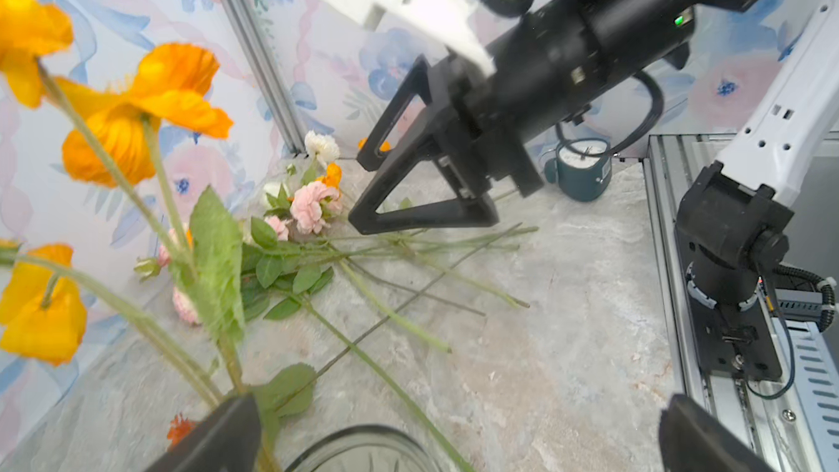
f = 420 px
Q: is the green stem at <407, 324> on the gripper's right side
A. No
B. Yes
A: A
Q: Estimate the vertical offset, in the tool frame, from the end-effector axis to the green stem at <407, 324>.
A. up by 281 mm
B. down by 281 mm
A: B
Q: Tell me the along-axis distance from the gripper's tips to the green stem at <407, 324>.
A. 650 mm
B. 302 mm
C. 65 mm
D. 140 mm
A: B
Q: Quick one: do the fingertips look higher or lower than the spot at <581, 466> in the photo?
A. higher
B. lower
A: A
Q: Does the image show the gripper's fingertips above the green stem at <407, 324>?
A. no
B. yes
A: A
